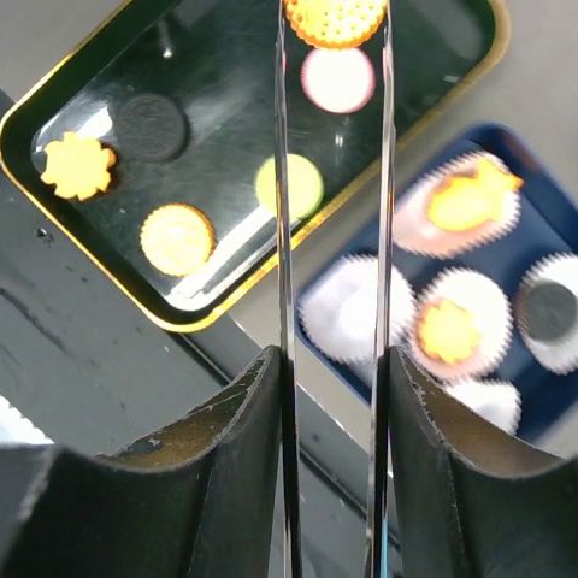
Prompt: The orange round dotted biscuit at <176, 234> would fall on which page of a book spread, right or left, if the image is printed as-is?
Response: left

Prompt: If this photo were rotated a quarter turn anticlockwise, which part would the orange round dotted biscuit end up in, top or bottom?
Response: bottom

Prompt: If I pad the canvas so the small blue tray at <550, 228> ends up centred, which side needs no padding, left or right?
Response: left

